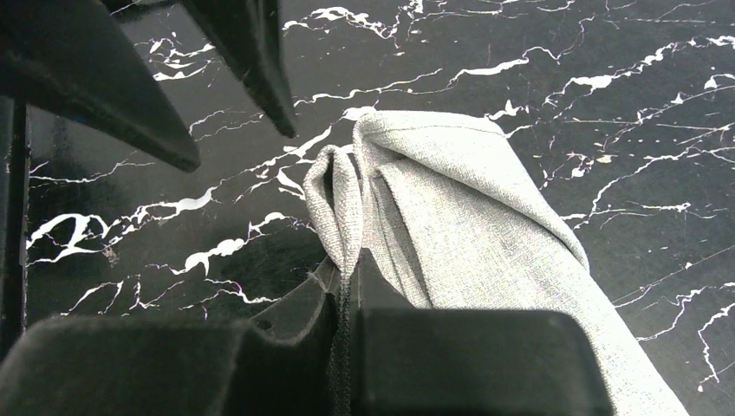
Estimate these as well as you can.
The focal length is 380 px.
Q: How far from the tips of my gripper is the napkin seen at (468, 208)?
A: Approximately 2.6 inches.
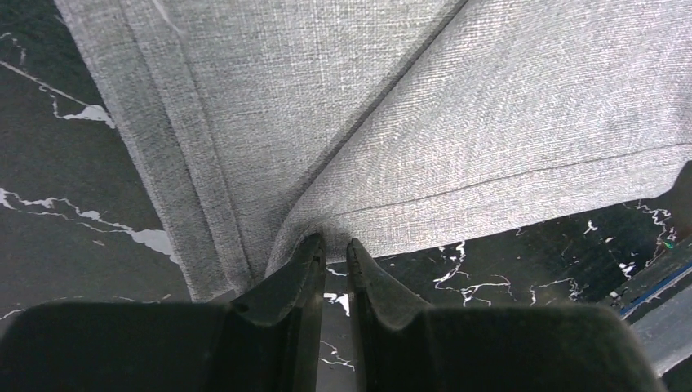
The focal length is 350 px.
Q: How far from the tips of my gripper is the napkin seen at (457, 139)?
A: Approximately 2.5 inches.
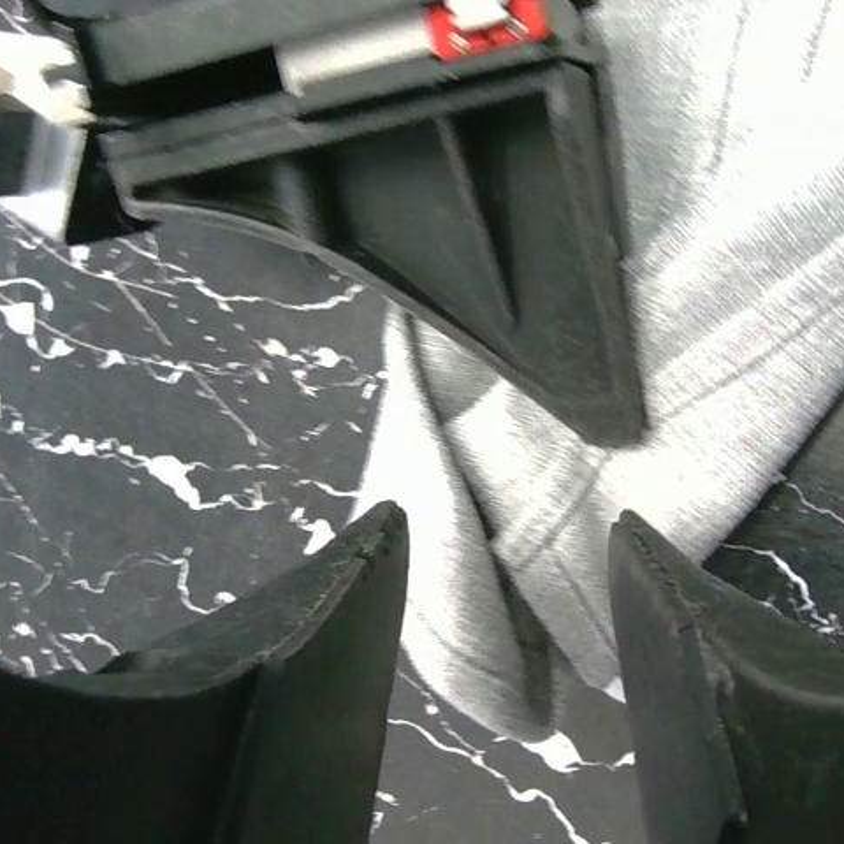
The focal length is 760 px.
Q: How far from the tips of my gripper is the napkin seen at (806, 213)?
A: Approximately 3.2 inches.
